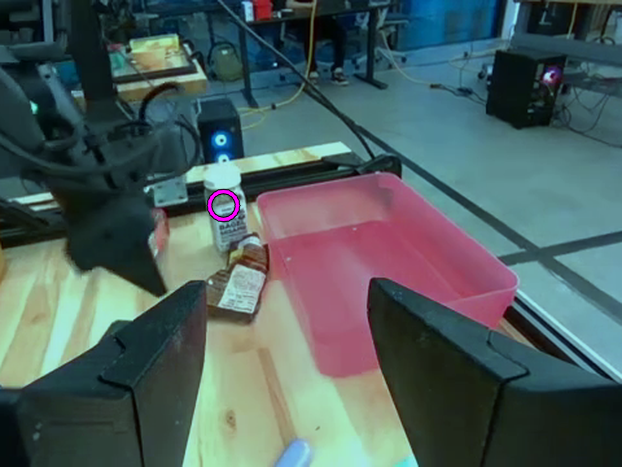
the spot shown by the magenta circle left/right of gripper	left
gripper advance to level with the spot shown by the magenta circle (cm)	40.2
